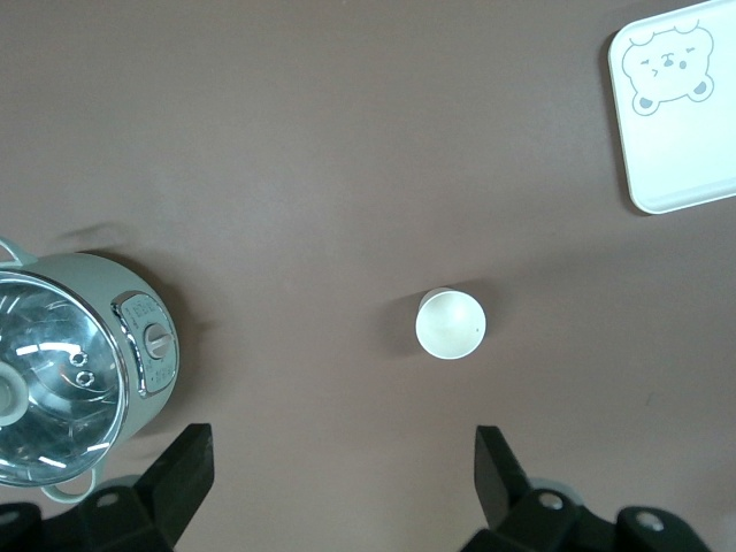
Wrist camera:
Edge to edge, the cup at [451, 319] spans 0.078 meters.
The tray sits 0.513 meters from the camera.
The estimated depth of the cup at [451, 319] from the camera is 0.504 meters.
